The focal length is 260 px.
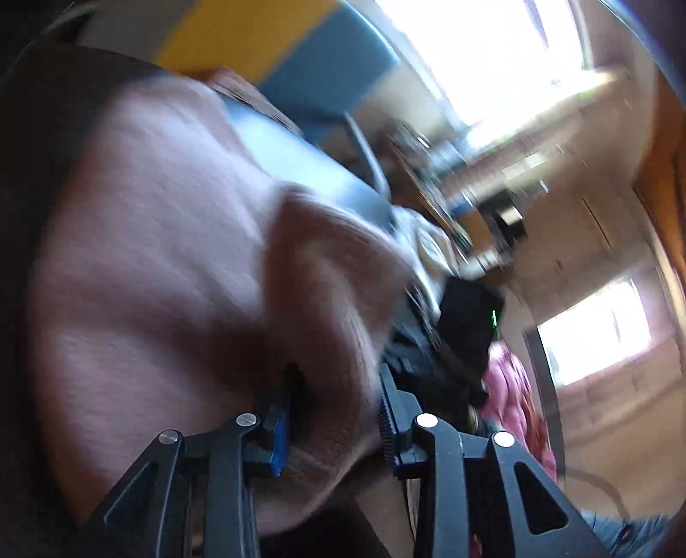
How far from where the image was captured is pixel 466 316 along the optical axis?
0.192 m

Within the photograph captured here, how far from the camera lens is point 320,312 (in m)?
0.098

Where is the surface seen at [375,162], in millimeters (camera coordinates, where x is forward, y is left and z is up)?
(777, -121, 436)

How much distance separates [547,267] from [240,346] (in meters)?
3.174

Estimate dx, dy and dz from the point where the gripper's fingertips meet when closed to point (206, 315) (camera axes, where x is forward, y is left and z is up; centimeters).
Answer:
(0.7, 7.6, 2.4)

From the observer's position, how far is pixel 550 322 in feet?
7.165

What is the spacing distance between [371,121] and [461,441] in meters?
1.489

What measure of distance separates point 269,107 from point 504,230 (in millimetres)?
2395

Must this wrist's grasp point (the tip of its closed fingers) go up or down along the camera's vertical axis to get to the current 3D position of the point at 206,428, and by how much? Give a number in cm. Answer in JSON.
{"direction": "down", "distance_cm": 3.5}

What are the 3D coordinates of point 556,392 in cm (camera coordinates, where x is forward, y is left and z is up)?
(195.8, -232.2, -100.9)

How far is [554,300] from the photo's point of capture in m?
2.170

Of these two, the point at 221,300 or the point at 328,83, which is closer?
the point at 221,300

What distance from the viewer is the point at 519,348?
2.364 m

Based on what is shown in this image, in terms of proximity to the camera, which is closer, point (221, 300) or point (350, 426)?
point (350, 426)

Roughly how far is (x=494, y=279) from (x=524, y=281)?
368mm

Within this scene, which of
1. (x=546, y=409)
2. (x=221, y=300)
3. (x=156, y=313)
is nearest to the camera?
(x=156, y=313)

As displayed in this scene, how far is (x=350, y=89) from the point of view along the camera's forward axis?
2.516 ft

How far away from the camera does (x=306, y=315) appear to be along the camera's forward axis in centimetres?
10.0

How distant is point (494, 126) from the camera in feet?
4.132

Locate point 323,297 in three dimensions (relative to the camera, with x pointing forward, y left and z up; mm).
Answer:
(99, 5, 0)

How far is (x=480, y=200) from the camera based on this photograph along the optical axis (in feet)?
6.713

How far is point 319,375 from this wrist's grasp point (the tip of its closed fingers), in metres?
0.033

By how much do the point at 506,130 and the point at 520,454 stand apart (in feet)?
6.408

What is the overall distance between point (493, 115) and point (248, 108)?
5.735 ft

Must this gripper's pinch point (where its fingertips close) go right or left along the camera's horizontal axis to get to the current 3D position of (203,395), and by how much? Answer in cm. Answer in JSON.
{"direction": "left", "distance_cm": 7.3}

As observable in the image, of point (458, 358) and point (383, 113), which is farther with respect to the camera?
point (383, 113)

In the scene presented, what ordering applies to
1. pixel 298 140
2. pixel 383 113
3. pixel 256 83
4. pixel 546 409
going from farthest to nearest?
pixel 546 409, pixel 383 113, pixel 256 83, pixel 298 140
